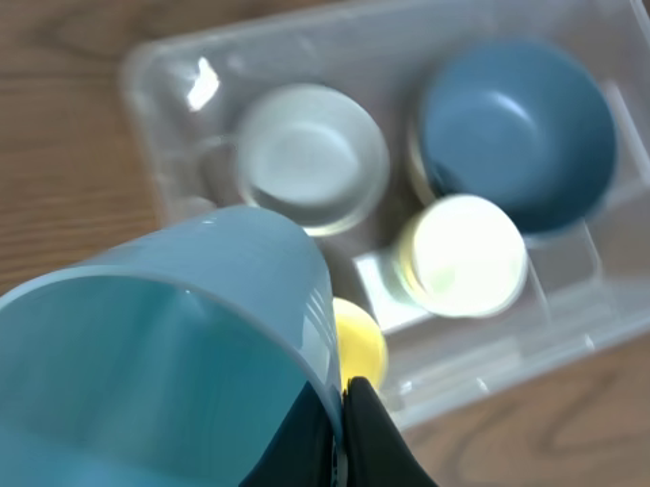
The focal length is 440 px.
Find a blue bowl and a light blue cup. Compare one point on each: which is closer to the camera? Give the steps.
Blue bowl: pixel (516, 121), depth ≈ 41.1 cm
Light blue cup: pixel (137, 364), depth ≈ 14.1 cm
Comparison: 14.1 < 41.1
Closer: light blue cup
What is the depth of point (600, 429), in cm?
41.2
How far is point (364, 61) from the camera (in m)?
0.403
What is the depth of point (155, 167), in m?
0.403
